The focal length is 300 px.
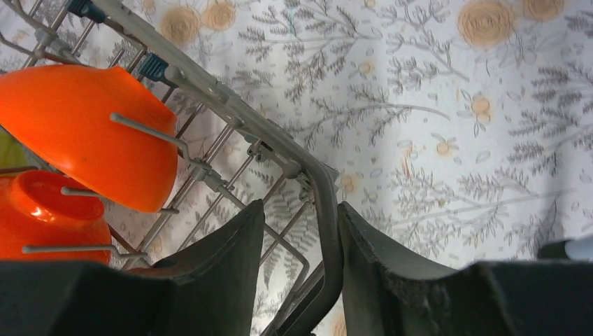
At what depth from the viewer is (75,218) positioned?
0.182m

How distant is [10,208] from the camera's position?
0.556 ft

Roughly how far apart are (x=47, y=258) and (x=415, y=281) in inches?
8.22

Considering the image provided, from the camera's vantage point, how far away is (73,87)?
0.512 ft

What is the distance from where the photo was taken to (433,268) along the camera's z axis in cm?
7.2

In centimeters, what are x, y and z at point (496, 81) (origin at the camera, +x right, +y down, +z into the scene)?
(15.0, -6.8, 22.8)

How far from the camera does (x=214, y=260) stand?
0.257 ft

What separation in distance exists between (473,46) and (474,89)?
0.034m

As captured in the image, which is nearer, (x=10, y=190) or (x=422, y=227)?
(x=10, y=190)

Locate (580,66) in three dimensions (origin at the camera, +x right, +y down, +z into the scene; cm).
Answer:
(20.4, -7.6, 21.8)

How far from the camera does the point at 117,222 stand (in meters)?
0.285

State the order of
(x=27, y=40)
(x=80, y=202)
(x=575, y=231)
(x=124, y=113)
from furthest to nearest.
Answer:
(x=27, y=40)
(x=575, y=231)
(x=80, y=202)
(x=124, y=113)

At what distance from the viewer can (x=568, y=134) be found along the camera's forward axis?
21.7 centimetres

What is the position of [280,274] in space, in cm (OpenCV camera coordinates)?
(-1.6, 8.6, 25.3)

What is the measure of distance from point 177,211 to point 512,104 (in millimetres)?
286

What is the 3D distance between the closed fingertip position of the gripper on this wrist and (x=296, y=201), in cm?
10.4

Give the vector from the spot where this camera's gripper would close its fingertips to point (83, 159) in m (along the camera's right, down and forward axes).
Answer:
(-0.108, -0.024, 0.002)

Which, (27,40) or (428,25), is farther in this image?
(27,40)

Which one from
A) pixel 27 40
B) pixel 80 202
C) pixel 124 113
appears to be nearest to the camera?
pixel 124 113

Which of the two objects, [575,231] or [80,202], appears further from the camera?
[575,231]

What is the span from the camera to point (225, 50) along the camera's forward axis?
271 mm

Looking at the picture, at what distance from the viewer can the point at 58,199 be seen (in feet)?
0.599

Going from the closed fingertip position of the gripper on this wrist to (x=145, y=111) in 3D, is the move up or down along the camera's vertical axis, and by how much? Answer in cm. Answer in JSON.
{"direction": "up", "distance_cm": 5.4}

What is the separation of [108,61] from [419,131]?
29.6cm

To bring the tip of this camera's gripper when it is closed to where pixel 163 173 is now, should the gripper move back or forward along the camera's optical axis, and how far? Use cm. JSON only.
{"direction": "forward", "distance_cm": 4.1}

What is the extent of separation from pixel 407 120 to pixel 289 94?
0.327 ft

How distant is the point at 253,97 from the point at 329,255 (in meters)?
0.182
